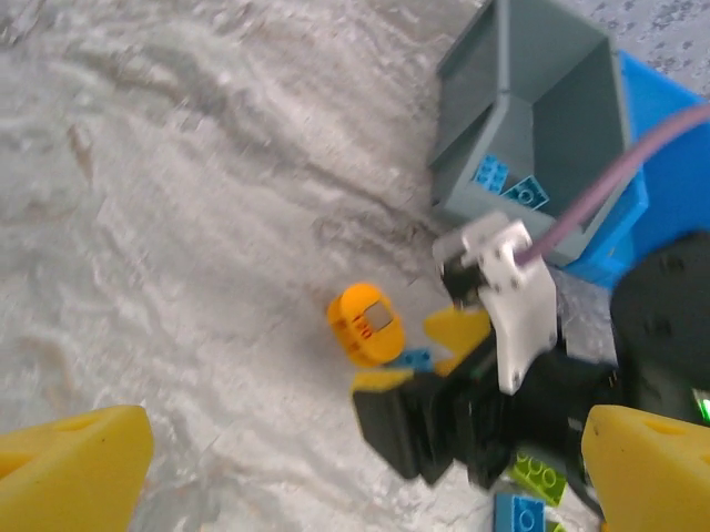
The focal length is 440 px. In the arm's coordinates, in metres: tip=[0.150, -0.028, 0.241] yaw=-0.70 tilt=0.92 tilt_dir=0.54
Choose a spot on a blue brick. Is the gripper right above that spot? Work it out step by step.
Blue brick: at (518, 514)
Going straight down, the gripper lands at: (231, 446)
Offset right in the image ≈ 0.217 m
Offset up in the image ≈ -0.048 m
Image right, in the arm's axes = (cos(yaw), sin(yaw)) = (cos(-0.70), sin(-0.70)) = (0.765, -0.644)
Image up, in the arm's axes = (-sin(yaw), cos(yaw)) = (0.644, 0.765)
Move = offset right × image right + offset up × image up = 0.217 × (0.765, -0.644) + (-0.048) × (0.644, 0.765) = (0.135, -0.176) m
Goal = tip + move = (0.150, -0.028) + (0.135, -0.176) = (0.285, -0.204) m
Length of the move = √(0.135² + (-0.176)²) = 0.222 m
Lined up (within 0.02 m)? 0.222 ≥ 0.02, so no
